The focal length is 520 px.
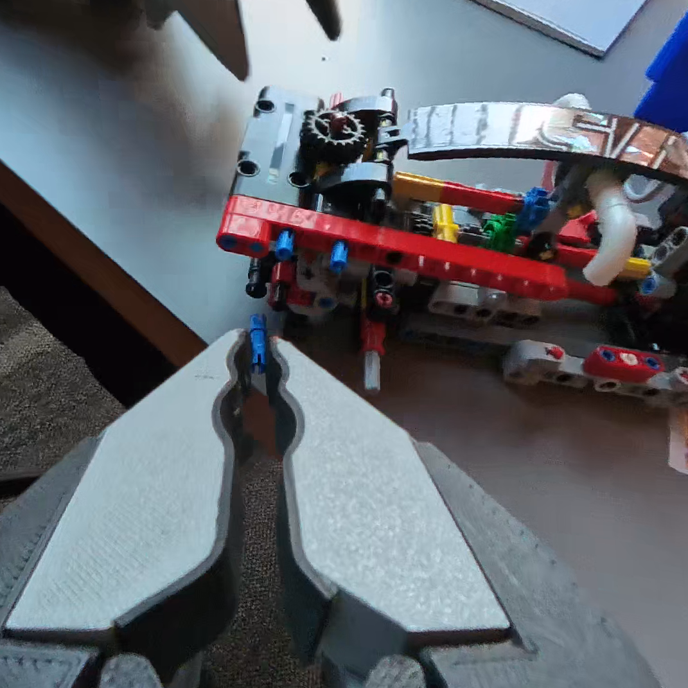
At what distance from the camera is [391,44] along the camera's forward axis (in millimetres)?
330

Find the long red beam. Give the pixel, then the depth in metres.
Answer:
(378, 242), 0.156 metres

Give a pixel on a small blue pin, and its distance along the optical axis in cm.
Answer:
[256,352], 13.6 cm

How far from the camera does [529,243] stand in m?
0.200

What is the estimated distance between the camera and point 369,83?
0.299 metres

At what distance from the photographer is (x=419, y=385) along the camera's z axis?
190 millimetres

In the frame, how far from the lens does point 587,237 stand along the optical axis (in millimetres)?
222

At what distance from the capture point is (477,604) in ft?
0.224

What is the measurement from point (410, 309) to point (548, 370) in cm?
5.3

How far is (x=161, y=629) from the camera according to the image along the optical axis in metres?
0.060

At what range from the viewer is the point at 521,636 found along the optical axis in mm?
65

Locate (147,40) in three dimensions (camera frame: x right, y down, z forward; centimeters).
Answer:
(-10.5, -15.6, 27.3)

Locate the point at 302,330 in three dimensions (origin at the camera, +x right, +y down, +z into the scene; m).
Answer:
(-0.017, -0.003, 0.188)
